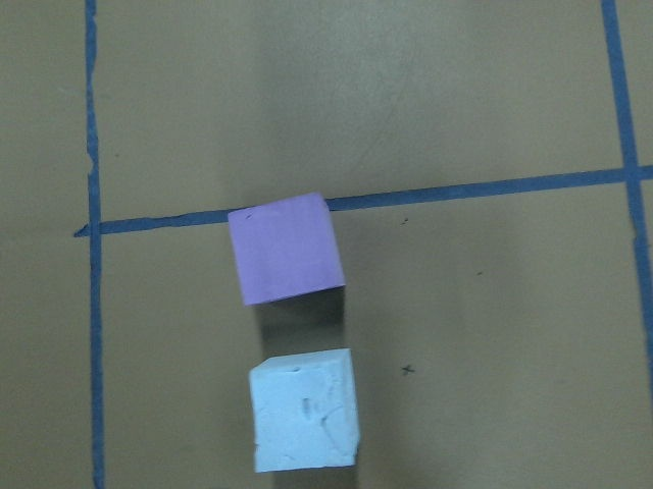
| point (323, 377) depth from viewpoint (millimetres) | 261 |
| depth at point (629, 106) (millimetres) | 307 |
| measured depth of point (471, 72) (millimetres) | 313 |
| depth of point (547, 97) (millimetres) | 309 |
